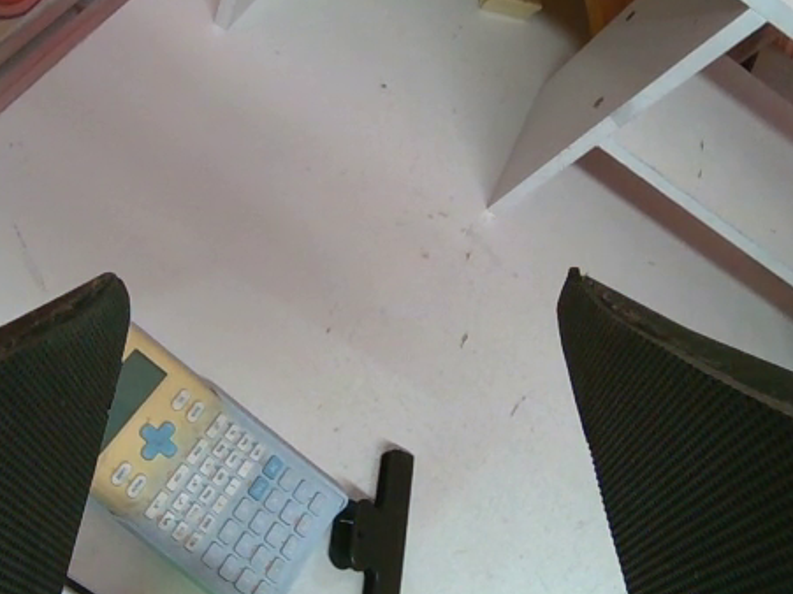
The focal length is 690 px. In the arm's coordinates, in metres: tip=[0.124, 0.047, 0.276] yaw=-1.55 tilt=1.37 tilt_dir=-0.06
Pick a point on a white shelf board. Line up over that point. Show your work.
White shelf board: at (746, 162)
Going straight down, the gripper lands at: (171, 446)
Error right in the picture ~ 0.343 m
Error up in the picture ~ 0.183 m
Picture right, in the arm's axes = (cos(yaw), sin(yaw)) = (cos(-1.55), sin(-1.55)) = (0.021, -1.000)
Picture up, in the arm's axes = (-sin(yaw), cos(yaw)) = (1.000, 0.021)
Move = error right * picture right + error up * picture up = 0.343 * (0.021, -1.000) + 0.183 * (1.000, 0.021) = (0.190, -0.339) m
Goal = tip + move = (0.124, 0.047) + (0.190, -0.339) = (0.314, -0.292) m
Length of the move = sqrt(0.190**2 + (-0.339)**2) = 0.389 m
Already lined up (within 0.02 m)? 0.389 >= 0.02, so no
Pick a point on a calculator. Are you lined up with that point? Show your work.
Calculator: at (196, 473)
Going straight down, the gripper lands at: (171, 446)
Error right in the picture ~ 0.014 m
Error up in the picture ~ -0.012 m
Picture right, in the arm's axes = (cos(yaw), sin(yaw)) = (cos(-1.55), sin(-1.55)) = (0.021, -1.000)
Picture up, in the arm's axes = (-sin(yaw), cos(yaw)) = (1.000, 0.021)
Move = error right * picture right + error up * picture up = 0.014 * (0.021, -1.000) + (-0.012) * (1.000, 0.021) = (-0.012, -0.014) m
Goal = tip + move = (0.124, 0.047) + (-0.012, -0.014) = (0.112, 0.033) m
Length of the move = sqrt((-0.012)**2 + (-0.014)**2) = 0.018 m
Lined up (within 0.02 m)? 0.018 < 0.02, so yes
